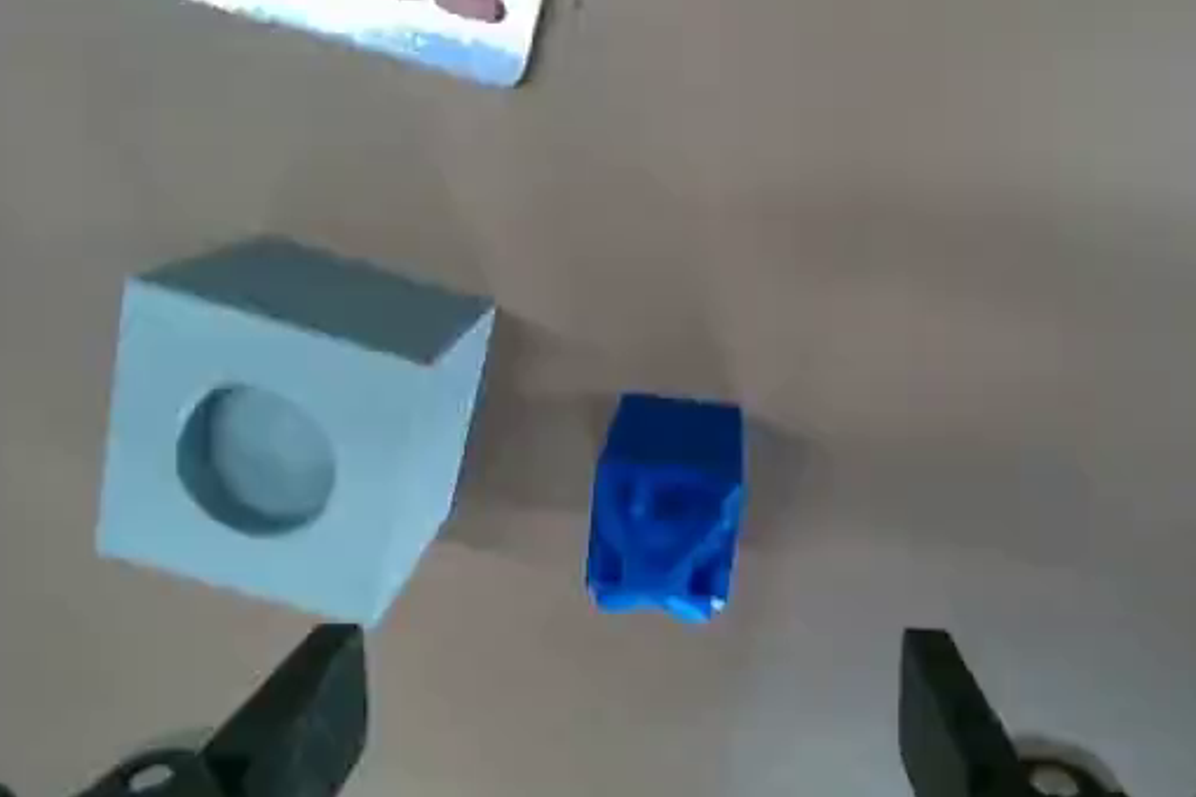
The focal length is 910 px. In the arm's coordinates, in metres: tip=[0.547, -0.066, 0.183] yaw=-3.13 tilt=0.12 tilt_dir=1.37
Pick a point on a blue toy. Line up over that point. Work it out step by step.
Blue toy: pixel (669, 502)
Where the gripper would land: (684, 360)
Gap right in the picture: about -0.002 m
Gap up in the picture: about -0.026 m
Picture right, in the arm's axes = (cos(yaw), sin(yaw)) = (cos(-3.13), sin(-3.13)) = (-1.000, -0.012)
Picture up, in the arm's axes = (-sin(yaw), cos(yaw)) = (0.012, -1.000)
Move = gap right * picture right + gap up * picture up = -0.002 * (-1.000, -0.012) + (-0.026) * (0.012, -1.000) = (0.002, 0.026) m
Goal = tip + move = (0.547, -0.066) + (0.002, 0.026) = (0.549, -0.040) m
Distance to move = sqrt(0.002^2 + 0.026^2) = 0.026 m
Lined up already (within 0.02 m)? 0.026 >= 0.02, so no
